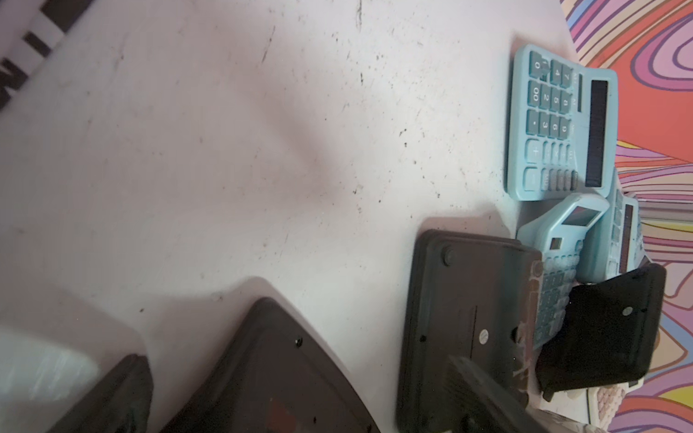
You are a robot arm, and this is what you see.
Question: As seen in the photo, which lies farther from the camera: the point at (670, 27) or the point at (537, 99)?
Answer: point at (670, 27)

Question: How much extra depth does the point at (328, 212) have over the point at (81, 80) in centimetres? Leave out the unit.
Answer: 6.8

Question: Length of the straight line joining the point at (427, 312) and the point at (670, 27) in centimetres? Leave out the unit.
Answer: 44.9

